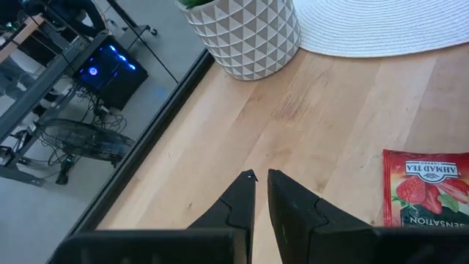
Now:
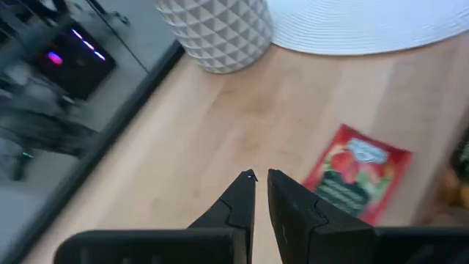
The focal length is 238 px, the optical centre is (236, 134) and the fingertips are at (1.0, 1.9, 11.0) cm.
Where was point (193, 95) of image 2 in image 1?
[223, 102]
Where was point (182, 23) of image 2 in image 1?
[211, 33]
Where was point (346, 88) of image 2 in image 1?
[381, 91]
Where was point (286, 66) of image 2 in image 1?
[315, 70]
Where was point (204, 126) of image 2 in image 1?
[233, 132]
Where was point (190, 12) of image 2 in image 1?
[219, 23]
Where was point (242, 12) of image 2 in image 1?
[270, 20]
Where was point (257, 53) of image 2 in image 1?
[285, 58]
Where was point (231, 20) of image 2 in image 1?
[259, 28]
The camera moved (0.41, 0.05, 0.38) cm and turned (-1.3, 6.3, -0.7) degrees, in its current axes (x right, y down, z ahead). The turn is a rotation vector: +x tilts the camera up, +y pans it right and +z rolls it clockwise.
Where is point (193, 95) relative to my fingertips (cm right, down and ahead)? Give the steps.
Match in image 1: (223, 102)
Lens distortion: small
Corrected for the turn = (223, 102) rotated by (1.3, -6.3, 0.7) degrees = (197, 96)
Parallax in x = 197 − 193 = 4 px, too small to triangulate
Depth ≈ 34.1 cm
Right of the camera = (x − centre x) × depth / focal length = (193 − 236) × 34.1 / 238 = -6.2 cm
Down from the camera = (y − centre y) × depth / focal length = (95 − 134) × 34.1 / 238 = -5.6 cm
From the fingertips = (right, down, depth) − fingertips = (-6.2, -5.6, 34.1) − (1.0, 1.9, 11.0) = (-7.2, -7.5, 23.1) cm
Would closing now pinch that exact spot? no
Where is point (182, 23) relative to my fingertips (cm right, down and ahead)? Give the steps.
Match in image 1: (211, 33)
Lens distortion: small
Corrected for the turn = (211, 33) rotated by (1.3, -6.3, 0.7) degrees = (185, 24)
Parallax in x = 185 − 182 = 3 px, too small to triangulate
Depth ≈ 27.3 cm
Right of the camera = (x − centre x) × depth / focal length = (182 − 236) × 27.3 / 238 = -6.2 cm
Down from the camera = (y − centre y) × depth / focal length = (23 − 134) × 27.3 / 238 = -12.7 cm
From the fingertips = (right, down, depth) − fingertips = (-6.2, -12.7, 27.3) − (1.0, 1.9, 11.0) = (-7.2, -14.6, 16.3) cm
Would closing now pinch that exact spot? no
